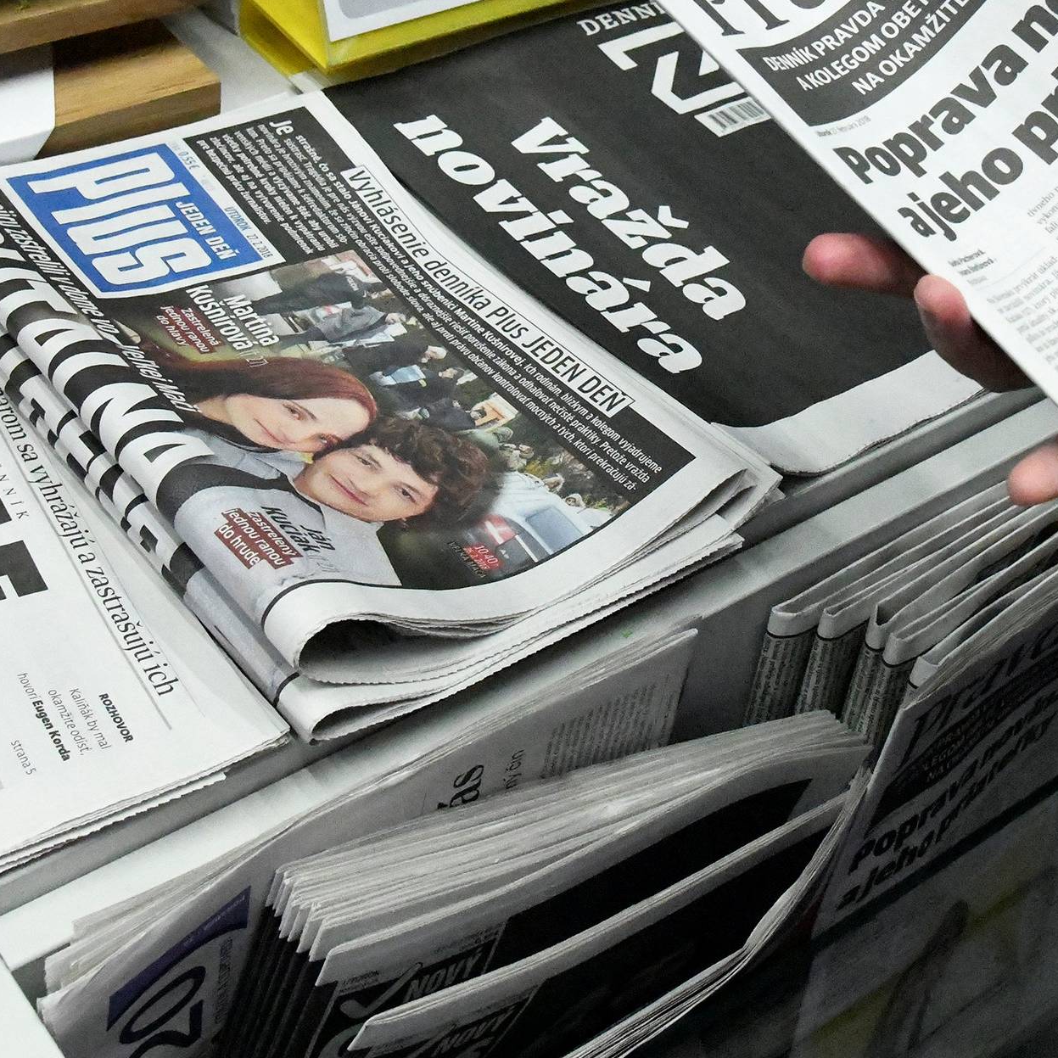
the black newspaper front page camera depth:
3.9 feet
